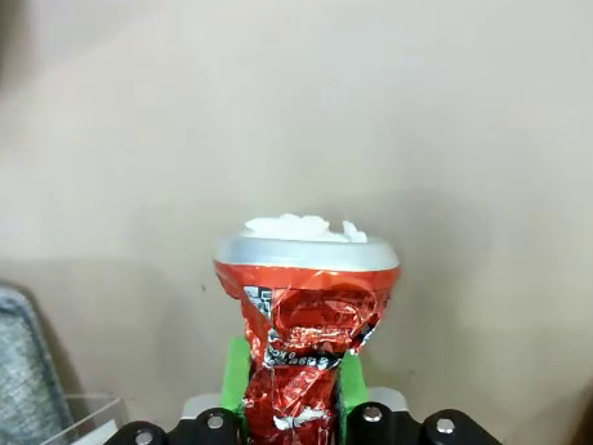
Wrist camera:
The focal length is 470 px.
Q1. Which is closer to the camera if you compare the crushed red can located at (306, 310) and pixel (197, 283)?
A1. the crushed red can located at (306, 310)

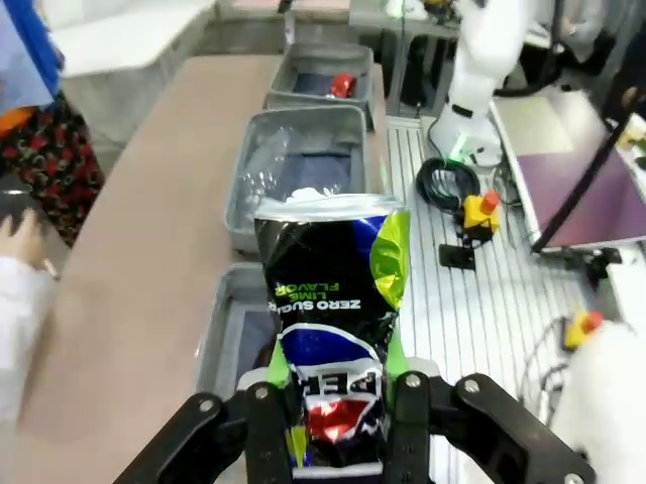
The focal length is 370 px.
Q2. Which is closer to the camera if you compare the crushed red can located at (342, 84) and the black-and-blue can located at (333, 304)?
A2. the black-and-blue can

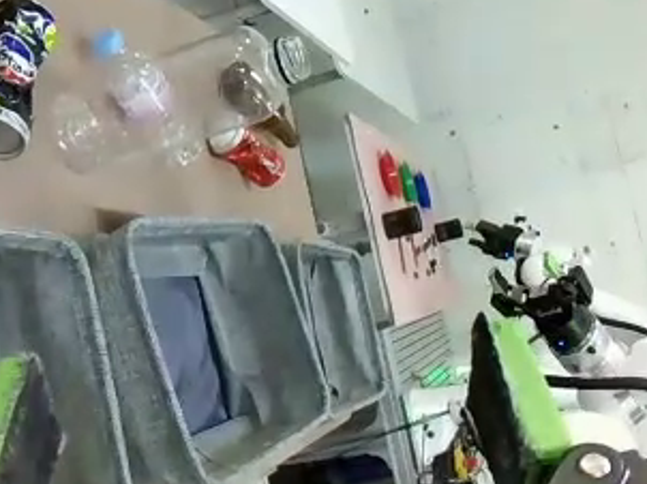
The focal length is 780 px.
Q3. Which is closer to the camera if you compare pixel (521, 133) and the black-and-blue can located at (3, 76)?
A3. the black-and-blue can located at (3, 76)

